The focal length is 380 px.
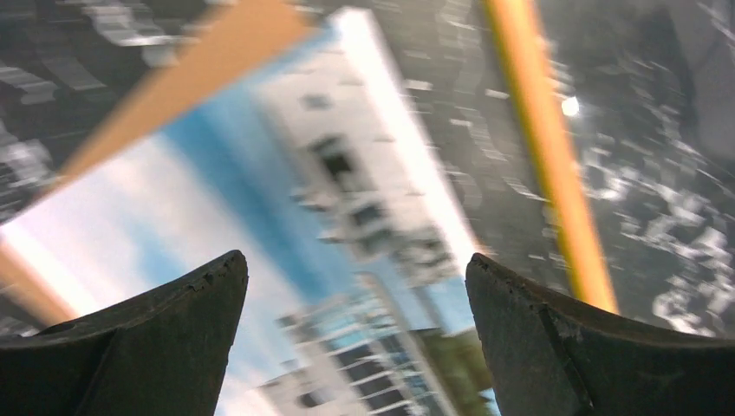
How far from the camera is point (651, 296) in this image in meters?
0.273

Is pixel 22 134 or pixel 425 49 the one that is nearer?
pixel 425 49

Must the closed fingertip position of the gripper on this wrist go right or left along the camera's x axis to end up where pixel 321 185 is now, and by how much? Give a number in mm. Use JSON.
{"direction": "left", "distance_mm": 24}

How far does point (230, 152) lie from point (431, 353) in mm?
212

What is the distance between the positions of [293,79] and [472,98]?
109mm

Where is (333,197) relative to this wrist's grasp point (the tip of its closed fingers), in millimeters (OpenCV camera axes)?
(-16, -27, 101)

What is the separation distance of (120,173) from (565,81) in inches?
11.49

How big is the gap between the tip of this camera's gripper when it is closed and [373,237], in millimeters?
112

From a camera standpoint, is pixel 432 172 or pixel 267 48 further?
pixel 432 172

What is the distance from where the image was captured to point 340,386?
31.4cm

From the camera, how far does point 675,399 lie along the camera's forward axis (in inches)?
2.12

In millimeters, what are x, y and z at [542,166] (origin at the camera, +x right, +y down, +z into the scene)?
(117, -29, 241)

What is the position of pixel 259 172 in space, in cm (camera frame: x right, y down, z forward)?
(-6.6, -2.6, 24.7)

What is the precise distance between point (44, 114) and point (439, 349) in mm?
323

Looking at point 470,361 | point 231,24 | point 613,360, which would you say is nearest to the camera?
point 613,360

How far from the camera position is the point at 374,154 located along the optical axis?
23.9 centimetres

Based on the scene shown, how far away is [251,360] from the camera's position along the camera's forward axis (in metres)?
0.308

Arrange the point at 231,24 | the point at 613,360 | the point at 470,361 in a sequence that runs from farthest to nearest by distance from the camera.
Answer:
the point at 470,361, the point at 231,24, the point at 613,360

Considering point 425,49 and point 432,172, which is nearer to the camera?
point 425,49

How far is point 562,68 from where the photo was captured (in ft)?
0.716

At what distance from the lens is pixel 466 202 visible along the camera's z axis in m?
0.252

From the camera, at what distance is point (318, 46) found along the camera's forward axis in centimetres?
21.8

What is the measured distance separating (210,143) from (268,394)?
0.717 feet

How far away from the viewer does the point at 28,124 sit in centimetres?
24.4

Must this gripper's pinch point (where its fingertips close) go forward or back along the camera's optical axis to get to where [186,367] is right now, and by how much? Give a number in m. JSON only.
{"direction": "back", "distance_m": 0.052}

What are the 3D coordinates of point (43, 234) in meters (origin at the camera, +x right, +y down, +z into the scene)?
(-0.234, 0.017, 0.273)

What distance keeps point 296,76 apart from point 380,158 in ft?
0.232
